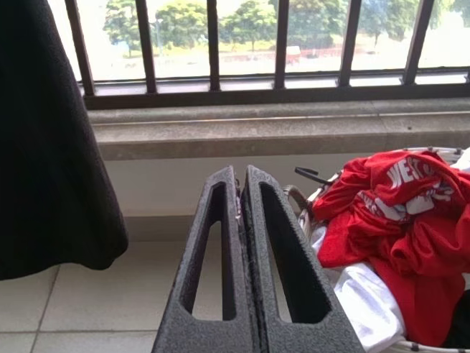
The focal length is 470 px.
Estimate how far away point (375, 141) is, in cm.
87.6
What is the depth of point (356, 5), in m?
0.81
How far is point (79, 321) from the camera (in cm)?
91.9
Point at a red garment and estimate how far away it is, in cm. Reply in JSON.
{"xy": [422, 216], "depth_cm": 51.7}
